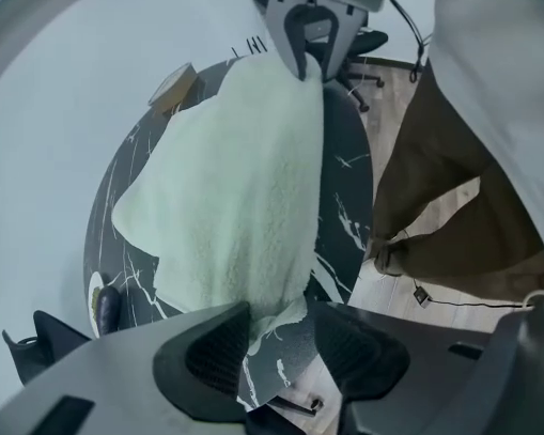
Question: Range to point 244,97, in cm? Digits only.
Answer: 15

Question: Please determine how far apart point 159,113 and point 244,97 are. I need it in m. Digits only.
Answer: 0.39

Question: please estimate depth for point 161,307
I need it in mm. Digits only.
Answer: 162

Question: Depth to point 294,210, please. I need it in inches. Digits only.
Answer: 4

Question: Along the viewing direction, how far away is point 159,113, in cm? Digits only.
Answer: 36

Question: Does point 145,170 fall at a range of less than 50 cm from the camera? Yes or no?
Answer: Yes

